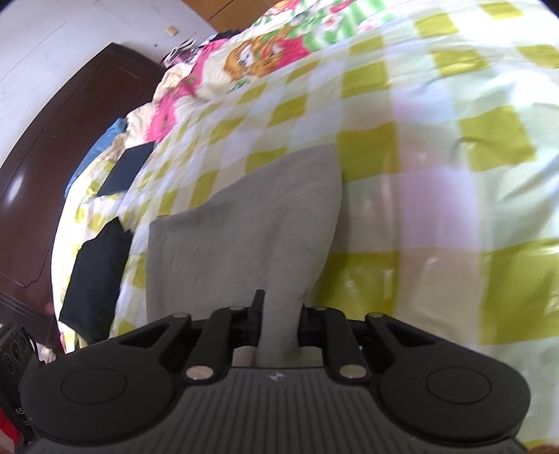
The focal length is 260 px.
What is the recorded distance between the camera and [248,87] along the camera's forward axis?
0.451 m

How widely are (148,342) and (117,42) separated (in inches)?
74.42

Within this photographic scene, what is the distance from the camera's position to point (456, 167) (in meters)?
0.147

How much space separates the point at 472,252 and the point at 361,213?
82 mm

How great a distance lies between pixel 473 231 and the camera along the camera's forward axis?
0.416 feet

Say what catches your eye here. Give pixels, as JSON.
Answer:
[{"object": "brown headboard", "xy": [52, 146]}]

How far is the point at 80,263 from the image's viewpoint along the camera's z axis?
0.475 meters

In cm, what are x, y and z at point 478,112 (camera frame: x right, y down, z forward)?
(16.0, -9.8, 14.3)

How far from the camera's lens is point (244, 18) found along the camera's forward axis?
1.618 metres

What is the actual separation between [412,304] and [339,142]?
0.151 meters

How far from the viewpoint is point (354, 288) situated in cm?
16.2

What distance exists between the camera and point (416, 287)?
0.447 ft

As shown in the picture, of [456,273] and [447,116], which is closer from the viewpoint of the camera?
[456,273]

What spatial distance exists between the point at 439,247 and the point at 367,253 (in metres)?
0.049

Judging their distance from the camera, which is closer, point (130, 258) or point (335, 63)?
point (335, 63)

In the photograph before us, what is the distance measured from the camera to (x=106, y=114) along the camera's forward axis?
0.970 m

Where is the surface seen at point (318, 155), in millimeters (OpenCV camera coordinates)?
(28, -54, 168)
